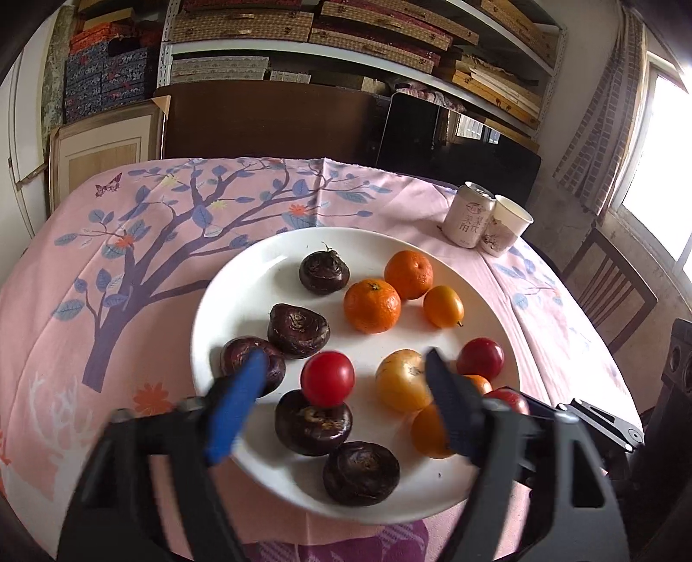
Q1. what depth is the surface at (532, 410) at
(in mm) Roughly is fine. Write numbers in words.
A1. one hundred twelve millimetres

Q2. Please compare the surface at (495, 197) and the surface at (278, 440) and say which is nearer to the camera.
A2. the surface at (278, 440)

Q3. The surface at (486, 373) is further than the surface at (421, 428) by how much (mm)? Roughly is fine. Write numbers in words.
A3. forty-one millimetres

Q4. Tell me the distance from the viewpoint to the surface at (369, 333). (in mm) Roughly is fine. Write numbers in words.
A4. two hundred six millimetres

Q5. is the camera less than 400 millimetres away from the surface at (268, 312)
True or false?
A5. true

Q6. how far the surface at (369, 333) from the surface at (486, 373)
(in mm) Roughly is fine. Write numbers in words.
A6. one hundred millimetres

